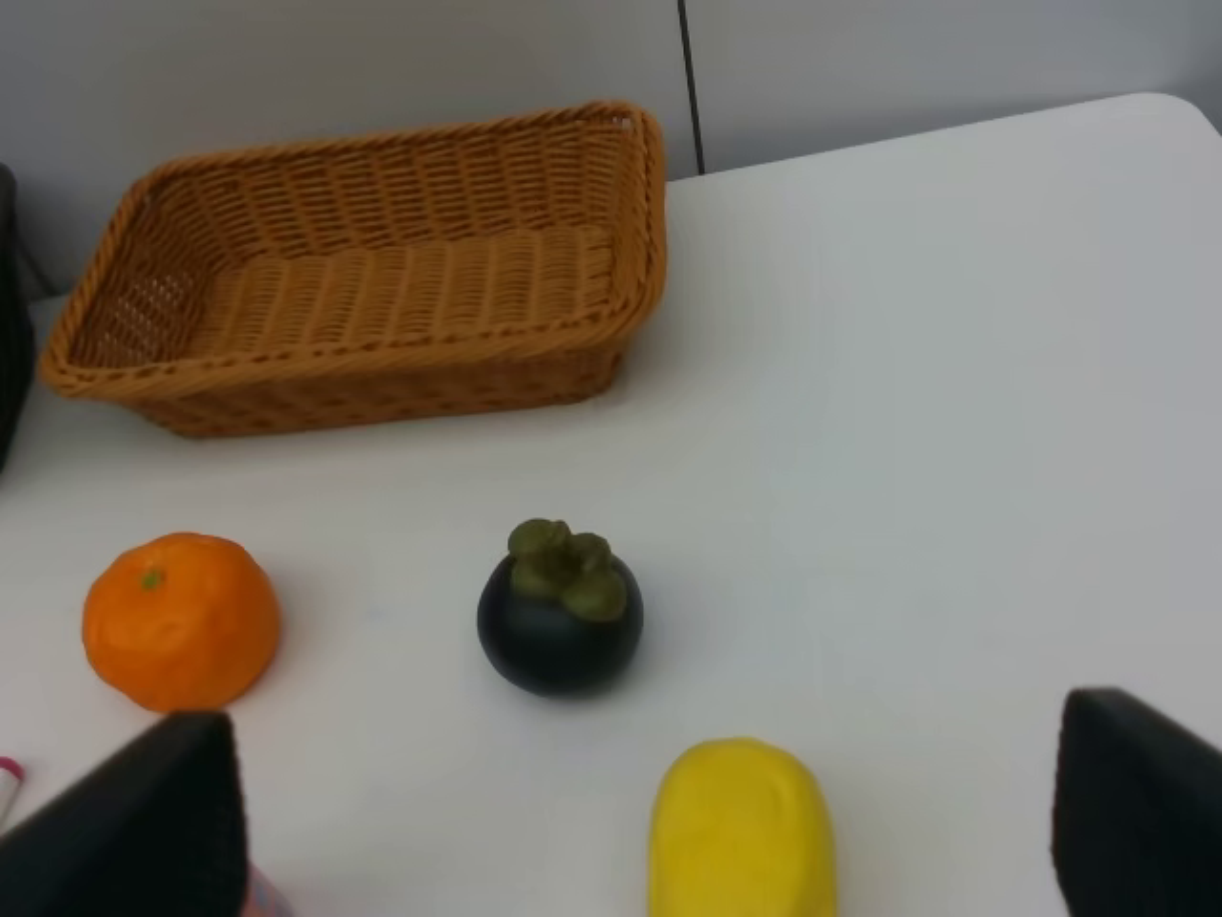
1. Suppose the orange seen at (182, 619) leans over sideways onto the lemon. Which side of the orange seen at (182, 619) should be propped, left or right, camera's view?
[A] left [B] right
[B]
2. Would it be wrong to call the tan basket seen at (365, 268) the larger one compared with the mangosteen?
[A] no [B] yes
[A]
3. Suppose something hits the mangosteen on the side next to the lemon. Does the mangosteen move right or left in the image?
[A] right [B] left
[B]
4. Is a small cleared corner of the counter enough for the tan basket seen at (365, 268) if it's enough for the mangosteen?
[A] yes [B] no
[B]
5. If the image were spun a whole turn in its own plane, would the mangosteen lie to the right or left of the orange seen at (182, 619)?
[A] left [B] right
[B]
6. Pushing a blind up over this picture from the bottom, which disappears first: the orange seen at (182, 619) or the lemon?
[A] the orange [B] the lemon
[B]
